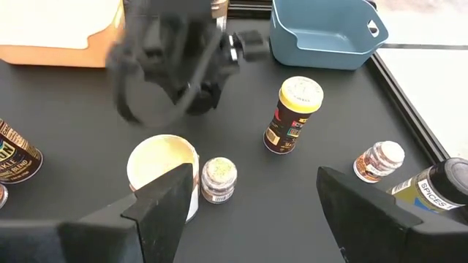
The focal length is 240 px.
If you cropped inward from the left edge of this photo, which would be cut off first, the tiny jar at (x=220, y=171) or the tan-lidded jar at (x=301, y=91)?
The tiny jar
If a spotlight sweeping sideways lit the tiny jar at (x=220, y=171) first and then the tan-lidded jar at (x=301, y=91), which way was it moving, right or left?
Right
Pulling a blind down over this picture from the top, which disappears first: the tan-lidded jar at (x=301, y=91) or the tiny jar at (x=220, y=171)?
The tan-lidded jar
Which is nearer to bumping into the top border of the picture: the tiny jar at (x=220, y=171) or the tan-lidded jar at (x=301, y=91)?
The tan-lidded jar
